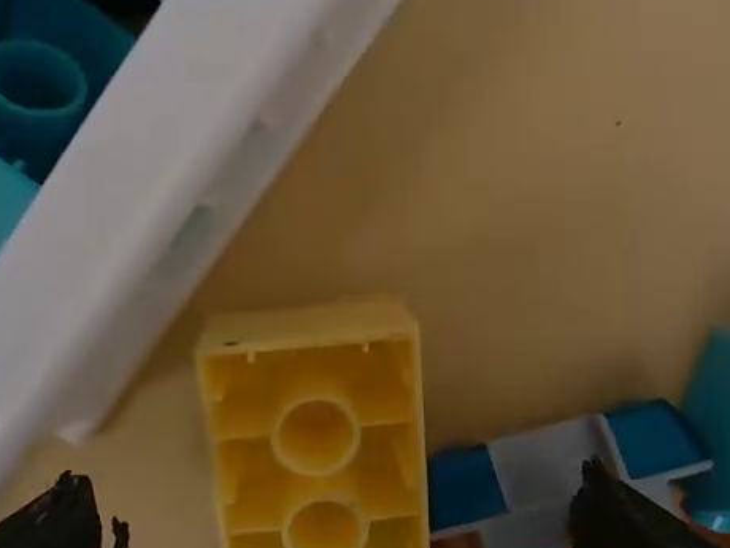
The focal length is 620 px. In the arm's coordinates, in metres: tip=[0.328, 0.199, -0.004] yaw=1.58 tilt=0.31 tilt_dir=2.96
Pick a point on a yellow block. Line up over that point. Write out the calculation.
Yellow block: pixel (308, 389)
Where the gripper would land: (327, 506)
Error right in the picture ≈ -0.003 m
Error up in the picture ≈ 0.019 m
Picture right, in the arm's axes = (cos(yaw), sin(yaw)) = (cos(1.58), sin(1.58)) = (-0.009, 1.000)
Picture up, in the arm's axes = (-sin(yaw), cos(yaw)) = (-1.000, -0.009)
Move = error right × picture right + error up × picture up = -0.003 × (-0.009, 1.000) + 0.019 × (-1.000, -0.009) = (-0.019, -0.003) m
Target = tip + move = (0.328, 0.199) + (-0.019, -0.003) = (0.309, 0.196) m
Distance to move = √((-0.019)² + (-0.003)²) = 0.019 m
Lined up before moving (within 0.02 m)? 0.019 < 0.02, so yes
